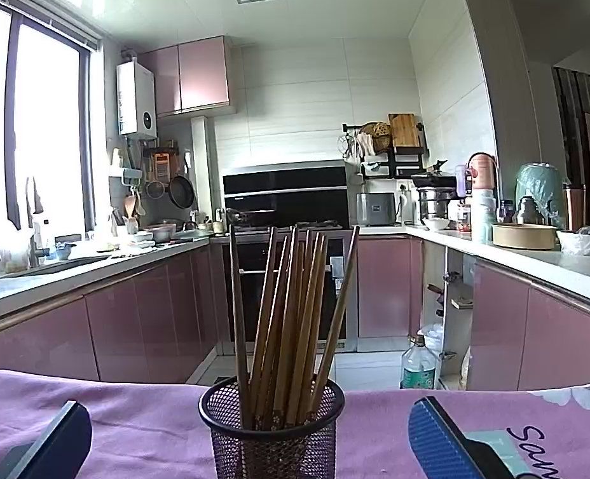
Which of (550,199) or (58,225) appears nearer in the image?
(550,199)

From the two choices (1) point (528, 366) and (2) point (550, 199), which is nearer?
(1) point (528, 366)

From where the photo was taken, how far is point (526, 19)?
2337 millimetres

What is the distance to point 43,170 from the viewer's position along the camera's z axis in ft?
5.938

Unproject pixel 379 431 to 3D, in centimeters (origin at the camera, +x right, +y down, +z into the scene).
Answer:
(8.3, 17.3, 32.3)

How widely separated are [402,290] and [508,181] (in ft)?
3.333

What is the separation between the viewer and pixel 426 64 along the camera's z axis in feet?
8.040

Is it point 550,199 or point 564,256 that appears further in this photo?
point 550,199

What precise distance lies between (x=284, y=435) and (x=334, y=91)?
2.960 meters

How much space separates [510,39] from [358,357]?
80.73 inches

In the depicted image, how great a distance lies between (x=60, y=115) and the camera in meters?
1.966

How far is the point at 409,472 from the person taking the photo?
0.861 feet

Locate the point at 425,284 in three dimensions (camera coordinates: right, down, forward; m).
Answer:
(0.716, 0.230, 2.047)

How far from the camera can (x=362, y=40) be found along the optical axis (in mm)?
2791

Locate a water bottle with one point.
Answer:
(417, 365)

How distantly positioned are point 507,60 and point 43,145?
246.1cm

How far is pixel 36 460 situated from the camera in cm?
6.2

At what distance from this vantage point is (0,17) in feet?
4.357

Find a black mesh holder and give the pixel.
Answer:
(276, 467)
